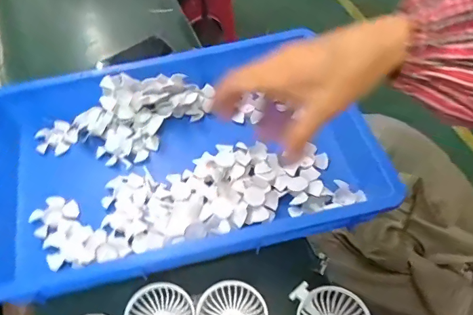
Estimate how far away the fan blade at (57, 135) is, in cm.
67.9
